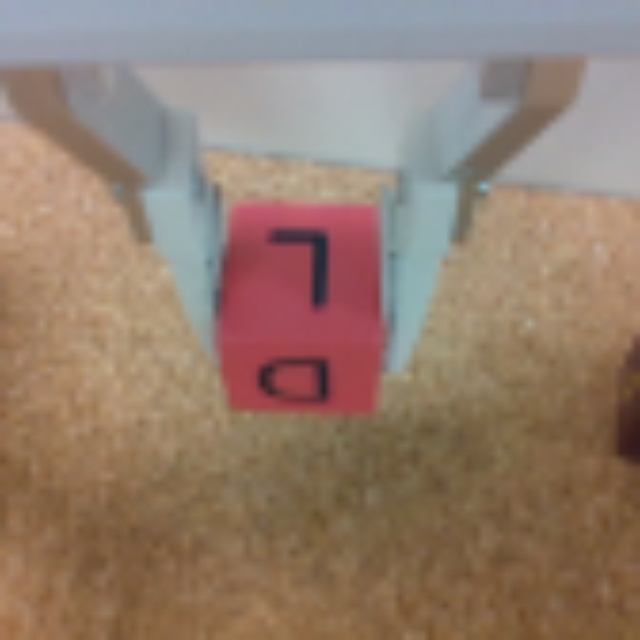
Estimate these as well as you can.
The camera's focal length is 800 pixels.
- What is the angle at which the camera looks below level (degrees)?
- About 57°.
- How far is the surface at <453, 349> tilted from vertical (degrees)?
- About 90°.
